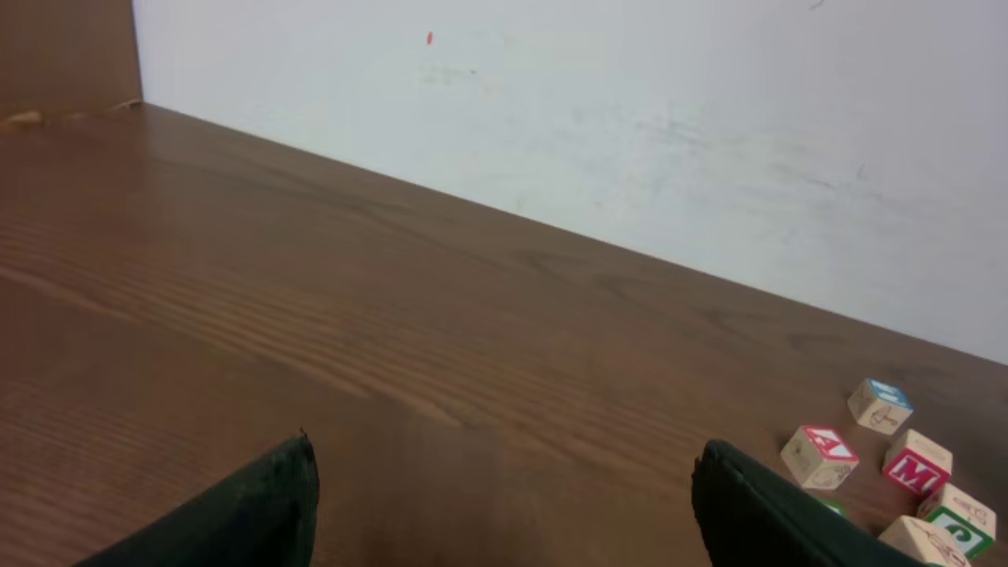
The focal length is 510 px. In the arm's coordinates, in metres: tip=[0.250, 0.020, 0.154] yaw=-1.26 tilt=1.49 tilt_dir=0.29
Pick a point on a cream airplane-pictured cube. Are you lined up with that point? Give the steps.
Cream airplane-pictured cube: at (821, 459)
Going straight down, the gripper lands: below the image
Offset right in the image ≈ 0.249 m
Offset up in the image ≈ 0.164 m
Image right, in the arm's axes = (cos(yaw), sin(yaw)) = (cos(-1.26), sin(-1.26)) = (0.306, -0.952)
Image up, in the arm's axes = (-sin(yaw), cos(yaw)) = (0.952, 0.306)
Move = offset right · image right + offset up · image up = 0.249 · (0.306, -0.952) + 0.164 · (0.952, 0.306) = (0.232, -0.187) m
Goal = tip + move = (0.250, 0.020) + (0.232, -0.187) = (0.482, -0.167) m
Length of the move = √(0.232² + (-0.187)²) = 0.298 m
Lined up (within 0.02 m)? 0.298 ≥ 0.02, so no
